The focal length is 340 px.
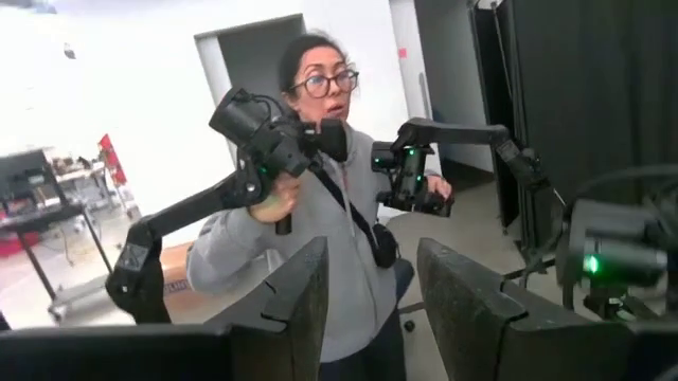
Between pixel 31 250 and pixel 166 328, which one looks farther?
pixel 31 250

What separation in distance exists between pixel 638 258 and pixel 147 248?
0.569m

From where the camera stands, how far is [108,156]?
313.5 centimetres

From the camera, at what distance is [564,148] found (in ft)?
6.902

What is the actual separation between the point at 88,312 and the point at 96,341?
3346mm

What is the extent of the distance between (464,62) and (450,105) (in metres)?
0.432

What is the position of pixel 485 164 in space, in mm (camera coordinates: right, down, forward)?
(1708, -323, 4181)

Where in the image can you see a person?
(317, 181)

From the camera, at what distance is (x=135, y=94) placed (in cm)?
263.3

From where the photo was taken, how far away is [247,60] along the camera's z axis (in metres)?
2.916

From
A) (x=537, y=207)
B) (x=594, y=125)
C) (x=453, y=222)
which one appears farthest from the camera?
(x=453, y=222)

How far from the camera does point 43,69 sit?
2821 millimetres

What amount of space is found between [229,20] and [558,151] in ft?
8.348

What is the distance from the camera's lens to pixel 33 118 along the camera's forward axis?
2.908 metres

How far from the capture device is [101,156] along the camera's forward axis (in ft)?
10.224

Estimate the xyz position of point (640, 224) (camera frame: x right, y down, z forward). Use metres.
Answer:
(0.239, 0.028, 0.276)

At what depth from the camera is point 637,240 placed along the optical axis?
0.274m

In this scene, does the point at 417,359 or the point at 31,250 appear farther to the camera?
the point at 31,250
